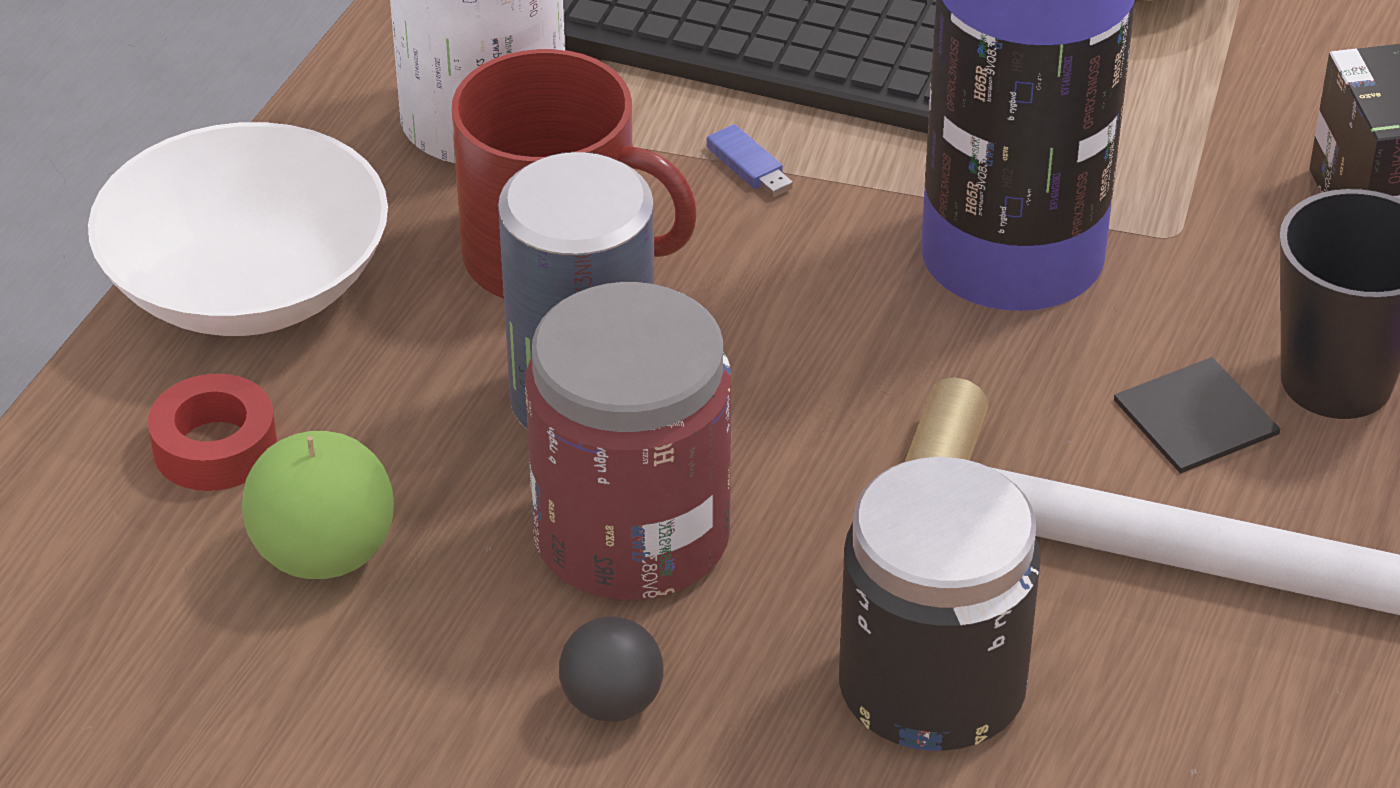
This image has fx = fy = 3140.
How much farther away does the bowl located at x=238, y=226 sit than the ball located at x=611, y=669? 0.25 meters
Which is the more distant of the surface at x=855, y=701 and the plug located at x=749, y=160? The plug located at x=749, y=160
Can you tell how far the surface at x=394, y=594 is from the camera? 1.34 meters
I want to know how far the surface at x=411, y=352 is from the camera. 1.45 meters
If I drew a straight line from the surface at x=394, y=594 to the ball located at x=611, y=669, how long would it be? 0.13 meters
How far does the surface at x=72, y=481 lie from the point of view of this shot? 1.39 meters
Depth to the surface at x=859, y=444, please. 1.40 meters
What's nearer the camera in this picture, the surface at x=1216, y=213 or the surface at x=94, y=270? The surface at x=1216, y=213
